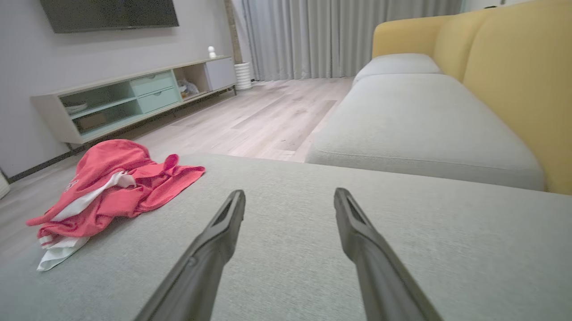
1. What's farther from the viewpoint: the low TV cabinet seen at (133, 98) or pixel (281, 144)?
the low TV cabinet seen at (133, 98)
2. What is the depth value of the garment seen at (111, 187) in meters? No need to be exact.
0.4 meters
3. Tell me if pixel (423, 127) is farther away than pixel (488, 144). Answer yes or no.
yes
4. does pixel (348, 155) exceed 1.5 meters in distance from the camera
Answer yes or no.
no
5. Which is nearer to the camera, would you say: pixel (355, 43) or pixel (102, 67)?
pixel (102, 67)
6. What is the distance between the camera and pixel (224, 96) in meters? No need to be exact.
3.1 meters
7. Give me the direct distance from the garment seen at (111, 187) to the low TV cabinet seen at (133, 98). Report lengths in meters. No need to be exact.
2.0 meters
